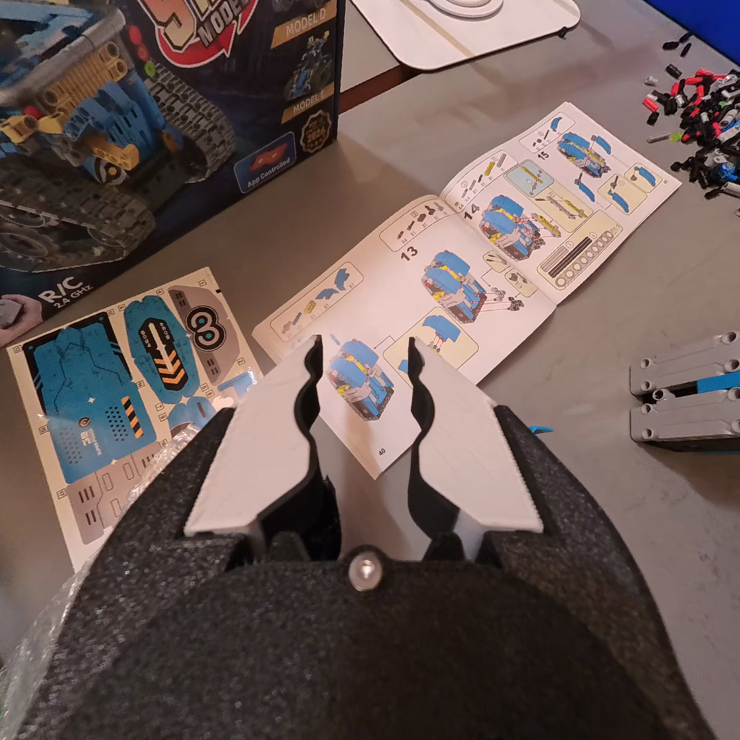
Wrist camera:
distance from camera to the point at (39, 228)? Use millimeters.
159 mm.

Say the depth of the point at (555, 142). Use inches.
10.9 in.

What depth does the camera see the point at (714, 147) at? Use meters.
0.292 m.

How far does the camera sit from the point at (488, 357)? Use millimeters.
203 mm.

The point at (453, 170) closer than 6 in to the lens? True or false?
False.

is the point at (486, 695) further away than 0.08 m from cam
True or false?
False.

